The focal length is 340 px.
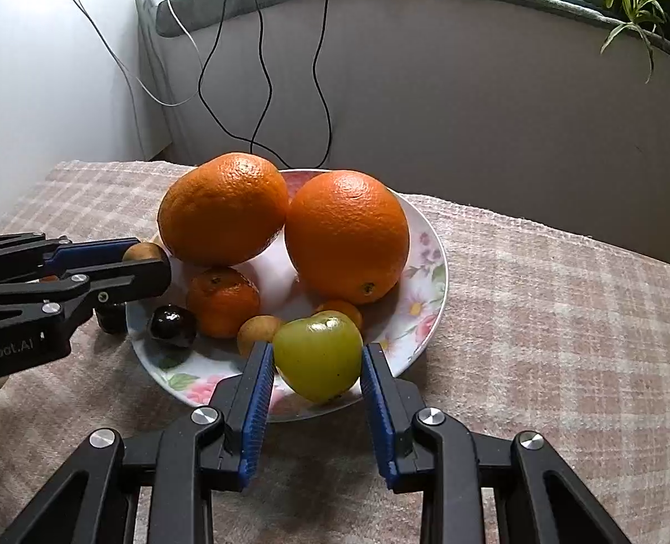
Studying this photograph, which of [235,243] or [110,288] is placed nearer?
[110,288]

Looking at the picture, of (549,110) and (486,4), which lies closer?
(486,4)

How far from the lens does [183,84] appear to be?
0.54 m

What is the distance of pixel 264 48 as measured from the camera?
1.470 feet

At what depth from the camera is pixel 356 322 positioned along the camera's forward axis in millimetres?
157

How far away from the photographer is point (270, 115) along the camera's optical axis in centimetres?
54.2

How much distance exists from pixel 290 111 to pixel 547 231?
0.45 m

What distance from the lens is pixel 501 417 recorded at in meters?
0.15

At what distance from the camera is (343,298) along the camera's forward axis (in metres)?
0.17

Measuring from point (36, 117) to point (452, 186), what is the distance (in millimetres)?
702

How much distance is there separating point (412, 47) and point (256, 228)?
41.1cm

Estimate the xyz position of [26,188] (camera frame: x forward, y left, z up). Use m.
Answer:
(0.347, 0.467, 0.126)

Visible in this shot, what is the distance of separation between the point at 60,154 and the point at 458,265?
0.59 metres

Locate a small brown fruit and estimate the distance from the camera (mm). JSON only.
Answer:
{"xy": [256, 331], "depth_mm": 154}

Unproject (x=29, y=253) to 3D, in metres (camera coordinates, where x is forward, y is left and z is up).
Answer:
(0.123, 0.158, 0.009)

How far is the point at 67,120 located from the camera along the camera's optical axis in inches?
15.40

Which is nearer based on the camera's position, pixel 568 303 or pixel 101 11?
pixel 568 303

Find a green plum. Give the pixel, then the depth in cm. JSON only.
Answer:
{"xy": [318, 357], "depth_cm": 11.0}

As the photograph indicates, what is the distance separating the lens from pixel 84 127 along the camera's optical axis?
17.01 inches
